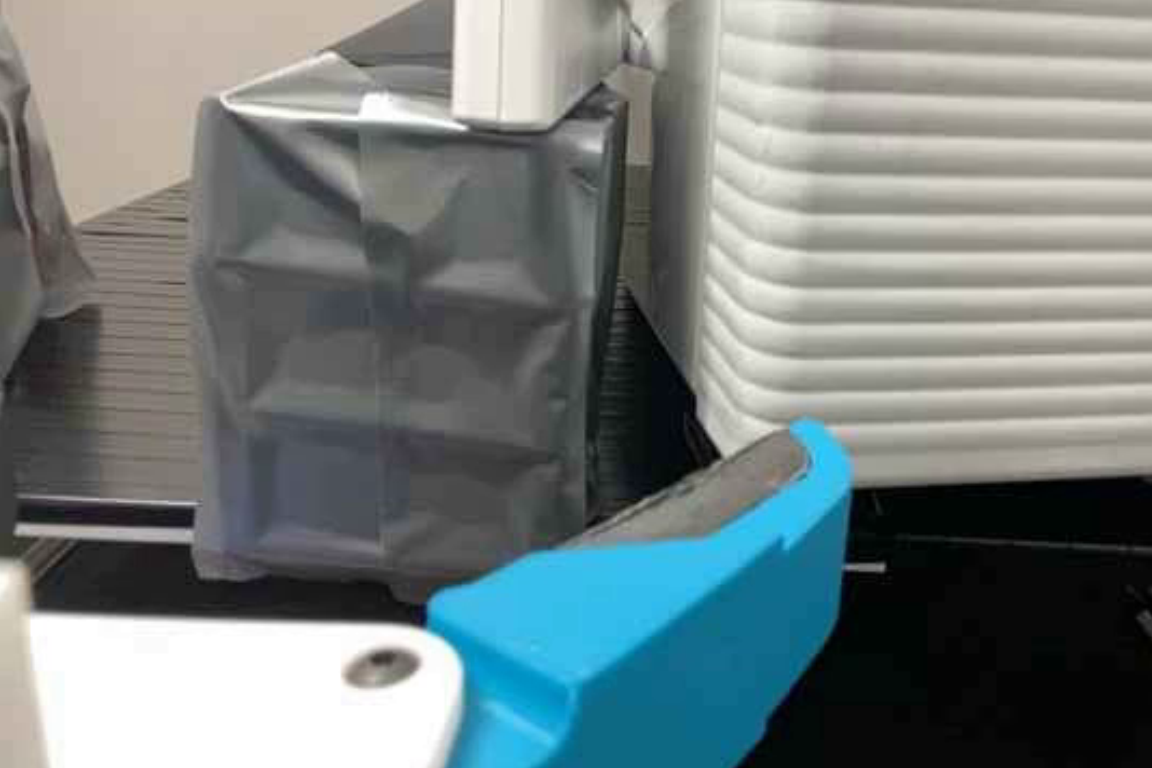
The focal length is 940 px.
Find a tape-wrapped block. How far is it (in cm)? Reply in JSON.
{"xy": [395, 348], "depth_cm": 21.0}
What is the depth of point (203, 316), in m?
0.208
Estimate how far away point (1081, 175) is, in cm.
18.4
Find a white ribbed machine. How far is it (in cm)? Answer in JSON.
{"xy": [1034, 152], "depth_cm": 18.1}
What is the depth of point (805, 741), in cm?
38.9
